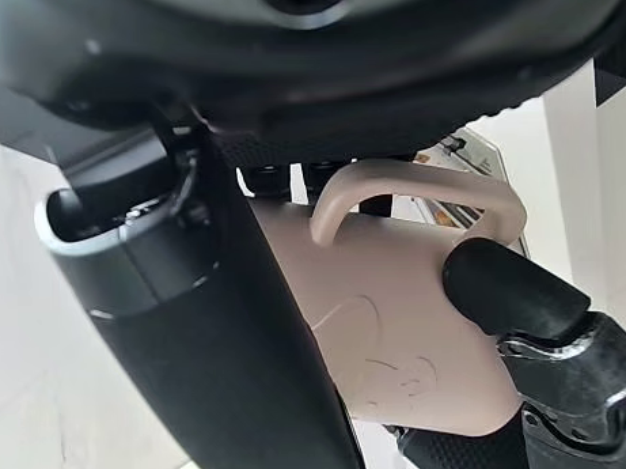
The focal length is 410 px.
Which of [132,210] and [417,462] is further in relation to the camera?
[417,462]

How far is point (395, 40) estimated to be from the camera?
5.3 cm

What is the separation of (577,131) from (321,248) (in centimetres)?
27.2

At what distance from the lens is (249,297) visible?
2.72 inches

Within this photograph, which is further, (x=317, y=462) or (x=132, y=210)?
(x=317, y=462)

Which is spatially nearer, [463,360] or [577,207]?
[463,360]

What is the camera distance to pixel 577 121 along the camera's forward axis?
31.0 centimetres

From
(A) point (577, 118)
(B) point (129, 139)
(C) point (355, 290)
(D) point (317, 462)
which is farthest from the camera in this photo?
(A) point (577, 118)

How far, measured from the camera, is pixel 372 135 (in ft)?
0.244

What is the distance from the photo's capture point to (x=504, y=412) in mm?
159

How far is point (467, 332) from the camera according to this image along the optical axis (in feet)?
0.484

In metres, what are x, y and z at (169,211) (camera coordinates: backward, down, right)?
(-0.060, -0.003, -0.022)

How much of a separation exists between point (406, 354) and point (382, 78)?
0.365 feet

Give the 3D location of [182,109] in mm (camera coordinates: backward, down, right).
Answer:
(-58, -17, -18)

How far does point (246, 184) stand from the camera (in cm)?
12.9

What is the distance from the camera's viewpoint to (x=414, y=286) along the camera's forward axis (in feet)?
0.466

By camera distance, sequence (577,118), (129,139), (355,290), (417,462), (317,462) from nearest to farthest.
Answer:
(129,139)
(317,462)
(355,290)
(417,462)
(577,118)

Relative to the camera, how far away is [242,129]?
0.064 meters

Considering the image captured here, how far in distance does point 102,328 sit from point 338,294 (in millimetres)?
85

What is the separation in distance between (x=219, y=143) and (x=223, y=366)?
0.133 ft

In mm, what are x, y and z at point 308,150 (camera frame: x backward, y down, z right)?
(-85, -17, -1)
